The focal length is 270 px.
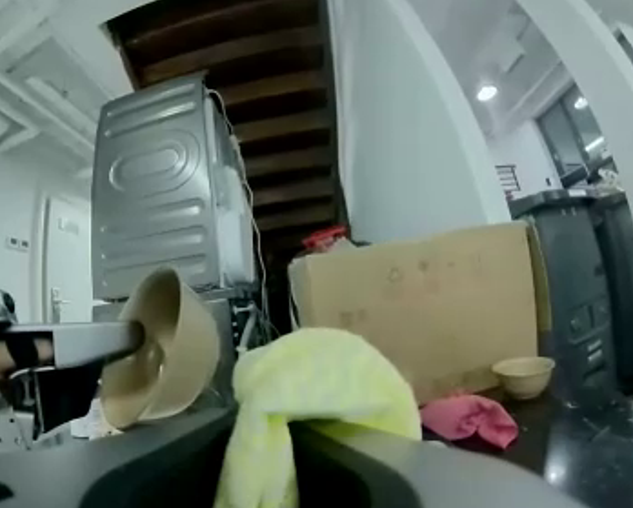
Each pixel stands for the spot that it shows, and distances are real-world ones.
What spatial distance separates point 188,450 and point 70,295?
2.840m

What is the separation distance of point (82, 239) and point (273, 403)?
10.058 feet

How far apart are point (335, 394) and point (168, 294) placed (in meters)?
0.159

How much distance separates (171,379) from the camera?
0.129 metres

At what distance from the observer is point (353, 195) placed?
7.263 feet

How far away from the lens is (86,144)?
1659 millimetres

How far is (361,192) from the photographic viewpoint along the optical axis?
201.5 cm

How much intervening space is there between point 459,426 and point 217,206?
2.640 feet

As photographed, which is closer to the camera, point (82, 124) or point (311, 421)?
point (311, 421)

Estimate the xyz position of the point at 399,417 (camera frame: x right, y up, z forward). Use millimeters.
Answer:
(36, -65, 102)

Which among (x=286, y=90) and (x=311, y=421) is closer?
(x=311, y=421)

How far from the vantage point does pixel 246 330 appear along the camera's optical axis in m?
0.785

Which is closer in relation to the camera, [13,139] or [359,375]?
[359,375]

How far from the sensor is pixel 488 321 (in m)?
0.541

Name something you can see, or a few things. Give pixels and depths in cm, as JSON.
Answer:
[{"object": "bowl", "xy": [157, 348], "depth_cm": 19.7}, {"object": "cloth", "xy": [282, 454], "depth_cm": 8.2}]

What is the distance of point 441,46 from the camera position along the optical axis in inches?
93.48

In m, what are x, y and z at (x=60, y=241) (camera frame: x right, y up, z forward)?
(-2.290, 0.158, 1.827)

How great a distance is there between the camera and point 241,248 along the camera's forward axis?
84.8cm
